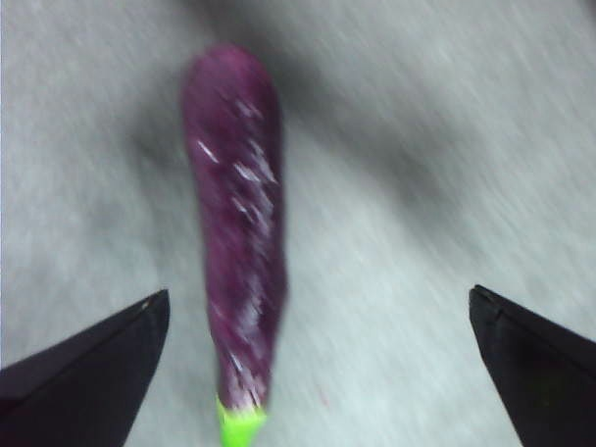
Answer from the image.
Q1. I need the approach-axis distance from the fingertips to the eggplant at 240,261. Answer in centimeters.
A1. Close to 4.5 cm.

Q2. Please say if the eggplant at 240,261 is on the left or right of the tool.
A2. That's left.

